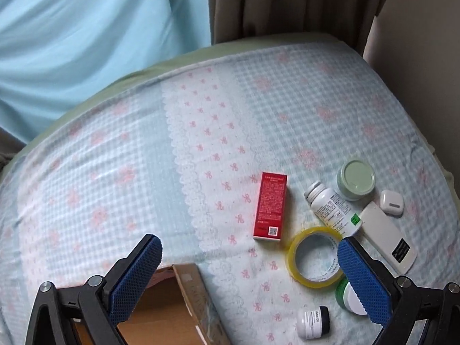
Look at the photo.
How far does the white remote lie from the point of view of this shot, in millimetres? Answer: 322 millimetres
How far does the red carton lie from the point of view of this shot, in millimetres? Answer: 325 millimetres
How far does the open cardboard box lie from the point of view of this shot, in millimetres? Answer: 281 millimetres
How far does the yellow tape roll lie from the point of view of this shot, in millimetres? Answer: 326 millimetres
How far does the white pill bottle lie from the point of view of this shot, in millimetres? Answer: 323 millimetres
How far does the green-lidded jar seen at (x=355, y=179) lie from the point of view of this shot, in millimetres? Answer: 338 millimetres
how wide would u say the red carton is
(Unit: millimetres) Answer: 43 millimetres
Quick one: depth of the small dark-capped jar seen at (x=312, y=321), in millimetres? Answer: 261 millimetres
